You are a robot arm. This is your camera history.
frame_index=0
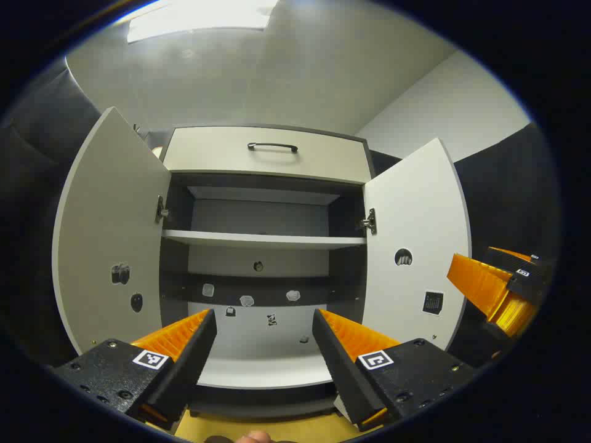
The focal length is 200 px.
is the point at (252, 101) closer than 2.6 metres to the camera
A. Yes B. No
A
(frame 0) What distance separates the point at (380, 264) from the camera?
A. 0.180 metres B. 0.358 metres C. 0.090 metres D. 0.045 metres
B
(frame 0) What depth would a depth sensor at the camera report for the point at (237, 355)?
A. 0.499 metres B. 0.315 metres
A
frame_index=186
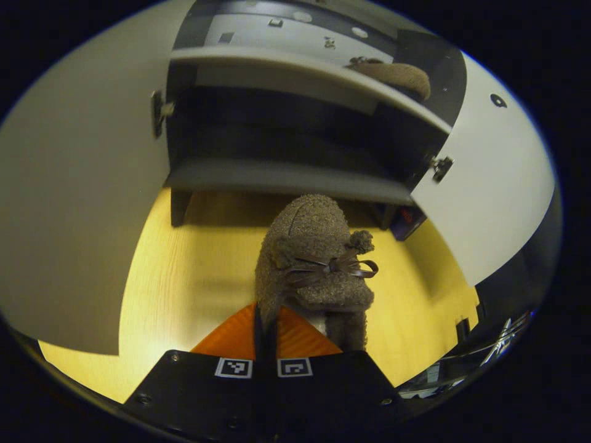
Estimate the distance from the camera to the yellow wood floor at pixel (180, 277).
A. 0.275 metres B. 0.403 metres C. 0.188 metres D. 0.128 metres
A
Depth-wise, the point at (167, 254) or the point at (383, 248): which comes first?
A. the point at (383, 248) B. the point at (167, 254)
B
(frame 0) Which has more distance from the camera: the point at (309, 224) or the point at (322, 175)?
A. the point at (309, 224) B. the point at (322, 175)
A
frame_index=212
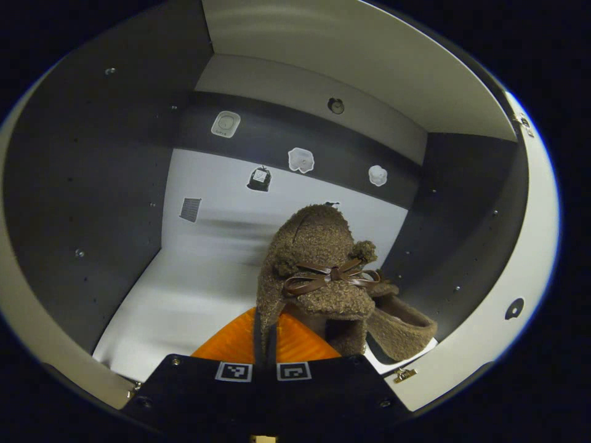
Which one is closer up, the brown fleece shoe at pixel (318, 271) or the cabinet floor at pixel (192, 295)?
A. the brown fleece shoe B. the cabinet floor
A
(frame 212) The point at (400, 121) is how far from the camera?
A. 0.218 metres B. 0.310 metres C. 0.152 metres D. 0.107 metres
B
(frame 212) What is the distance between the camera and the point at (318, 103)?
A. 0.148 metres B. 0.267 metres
B
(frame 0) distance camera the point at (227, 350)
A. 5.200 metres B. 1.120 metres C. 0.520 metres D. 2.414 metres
C
